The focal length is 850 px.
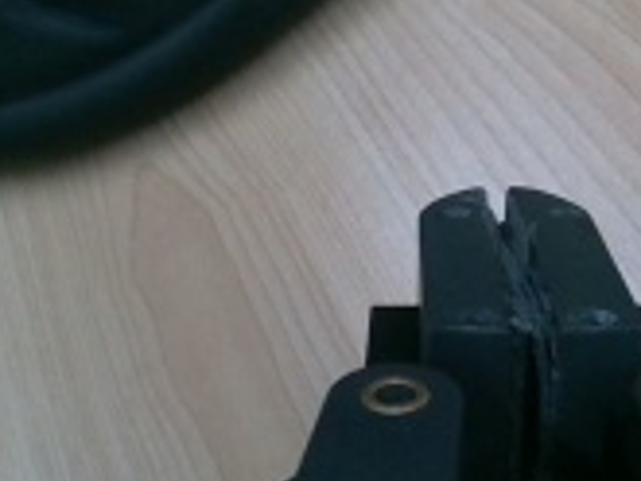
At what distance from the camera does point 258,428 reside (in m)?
0.183

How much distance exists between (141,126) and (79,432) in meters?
0.082

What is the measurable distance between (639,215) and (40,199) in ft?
0.486

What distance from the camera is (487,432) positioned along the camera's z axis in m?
0.079

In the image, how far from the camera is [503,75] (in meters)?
0.216

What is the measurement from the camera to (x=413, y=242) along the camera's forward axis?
197 millimetres

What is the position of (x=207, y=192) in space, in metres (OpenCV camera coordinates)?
(-0.027, -0.012, 0.215)

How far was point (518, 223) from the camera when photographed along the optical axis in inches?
3.90

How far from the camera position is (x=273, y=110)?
224 mm

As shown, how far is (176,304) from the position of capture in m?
0.201

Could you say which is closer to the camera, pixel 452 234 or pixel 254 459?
pixel 452 234

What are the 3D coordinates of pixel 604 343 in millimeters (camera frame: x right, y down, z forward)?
(26, 9, 75)

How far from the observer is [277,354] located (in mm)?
190

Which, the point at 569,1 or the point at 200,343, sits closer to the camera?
the point at 200,343

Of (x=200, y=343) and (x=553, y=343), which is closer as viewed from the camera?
(x=553, y=343)

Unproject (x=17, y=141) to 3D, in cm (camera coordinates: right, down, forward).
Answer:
(-7.6, -2.5, 22.5)

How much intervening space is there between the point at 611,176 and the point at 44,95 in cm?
14.3

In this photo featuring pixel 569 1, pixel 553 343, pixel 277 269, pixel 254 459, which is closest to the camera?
pixel 553 343

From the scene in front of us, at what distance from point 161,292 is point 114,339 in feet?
0.048

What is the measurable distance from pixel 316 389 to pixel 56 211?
3.32 inches

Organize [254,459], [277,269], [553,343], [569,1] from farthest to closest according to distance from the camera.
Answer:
[569,1] → [277,269] → [254,459] → [553,343]

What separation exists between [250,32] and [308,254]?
0.222 ft

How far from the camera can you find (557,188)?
197 mm
